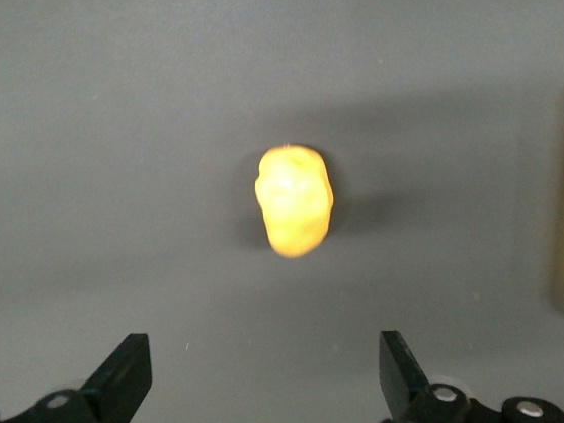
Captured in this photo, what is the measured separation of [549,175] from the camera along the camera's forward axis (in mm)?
350

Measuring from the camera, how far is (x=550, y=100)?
0.327 meters

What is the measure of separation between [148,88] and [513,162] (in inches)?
12.81

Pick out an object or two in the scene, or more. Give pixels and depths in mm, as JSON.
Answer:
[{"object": "potato", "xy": [294, 199], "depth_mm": 307}]

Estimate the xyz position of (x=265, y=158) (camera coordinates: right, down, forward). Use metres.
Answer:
(-0.013, -0.043, 0.319)

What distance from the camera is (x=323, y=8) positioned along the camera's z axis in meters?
0.303

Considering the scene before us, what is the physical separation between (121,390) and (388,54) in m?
0.298

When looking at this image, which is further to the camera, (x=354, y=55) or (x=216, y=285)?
(x=216, y=285)

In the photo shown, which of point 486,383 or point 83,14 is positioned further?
point 486,383

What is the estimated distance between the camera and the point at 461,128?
33.6 centimetres

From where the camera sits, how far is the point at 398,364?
0.403 ft

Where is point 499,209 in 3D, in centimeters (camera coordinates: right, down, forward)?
(20.5, -0.2, 36.3)

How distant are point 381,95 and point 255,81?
0.105 m

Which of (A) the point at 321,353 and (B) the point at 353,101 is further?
(A) the point at 321,353

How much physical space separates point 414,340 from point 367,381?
0.241 feet

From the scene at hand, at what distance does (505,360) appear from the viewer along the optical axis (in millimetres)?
430

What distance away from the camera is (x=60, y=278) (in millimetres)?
392

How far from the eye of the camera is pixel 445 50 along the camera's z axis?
1.027 feet
